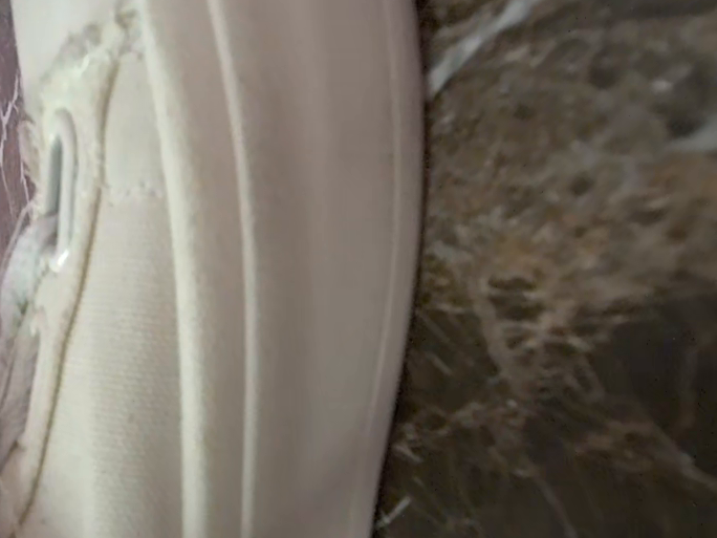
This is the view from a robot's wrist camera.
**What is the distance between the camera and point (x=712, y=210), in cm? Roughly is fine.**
The camera is 9 cm from point (x=712, y=210).

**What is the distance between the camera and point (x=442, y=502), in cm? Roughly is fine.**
The camera is 12 cm from point (x=442, y=502).

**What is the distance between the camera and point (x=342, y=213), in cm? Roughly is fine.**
The camera is 11 cm from point (x=342, y=213).

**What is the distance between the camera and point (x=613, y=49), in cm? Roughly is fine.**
The camera is 10 cm from point (x=613, y=49).

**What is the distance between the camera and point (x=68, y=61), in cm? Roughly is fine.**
The camera is 10 cm from point (x=68, y=61).

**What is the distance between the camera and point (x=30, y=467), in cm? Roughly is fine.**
The camera is 11 cm from point (x=30, y=467).

